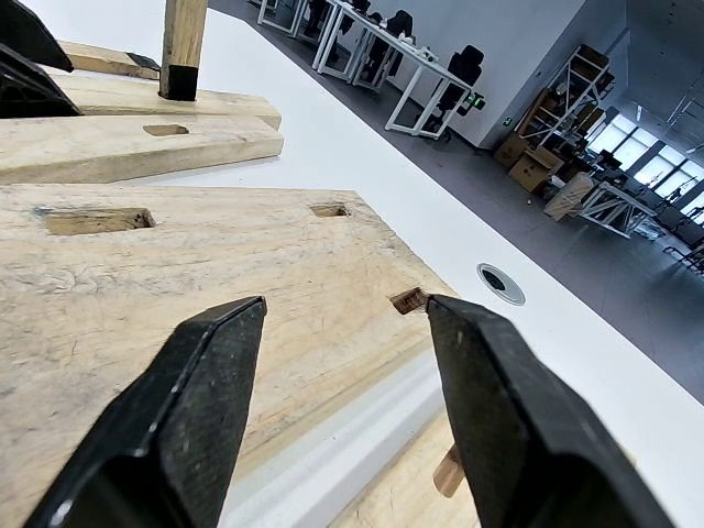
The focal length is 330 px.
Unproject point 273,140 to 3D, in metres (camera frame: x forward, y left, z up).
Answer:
(0.329, 0.073, 0.143)

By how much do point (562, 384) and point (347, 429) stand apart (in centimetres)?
10.2

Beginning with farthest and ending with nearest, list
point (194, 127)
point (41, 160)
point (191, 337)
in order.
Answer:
point (194, 127)
point (41, 160)
point (191, 337)

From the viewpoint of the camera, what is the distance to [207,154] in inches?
10.85

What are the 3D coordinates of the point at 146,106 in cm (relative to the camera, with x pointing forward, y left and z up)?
(26.7, 16.0, 14.3)

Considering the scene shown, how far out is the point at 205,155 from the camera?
0.28 metres

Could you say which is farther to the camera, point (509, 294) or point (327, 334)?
point (509, 294)

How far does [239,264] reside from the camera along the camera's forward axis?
0.532 feet

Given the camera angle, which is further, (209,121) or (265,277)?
(209,121)

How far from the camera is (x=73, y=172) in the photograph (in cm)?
18.9

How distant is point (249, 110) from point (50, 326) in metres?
0.30

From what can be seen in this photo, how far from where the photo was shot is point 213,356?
0.215 feet

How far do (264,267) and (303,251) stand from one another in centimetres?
3.0

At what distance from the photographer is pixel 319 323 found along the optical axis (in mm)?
156

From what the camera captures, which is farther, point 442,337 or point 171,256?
point 171,256

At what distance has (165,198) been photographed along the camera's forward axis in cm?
18.2

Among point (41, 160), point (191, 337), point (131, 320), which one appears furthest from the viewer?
point (41, 160)

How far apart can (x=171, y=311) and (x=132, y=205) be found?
7.4 cm

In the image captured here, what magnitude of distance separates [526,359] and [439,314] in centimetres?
2.6

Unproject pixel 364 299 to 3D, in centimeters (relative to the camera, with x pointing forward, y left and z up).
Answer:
(18.2, -0.9, -0.8)

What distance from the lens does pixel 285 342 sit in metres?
0.14

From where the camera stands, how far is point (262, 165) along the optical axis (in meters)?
0.33

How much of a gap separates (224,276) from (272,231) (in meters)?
0.05
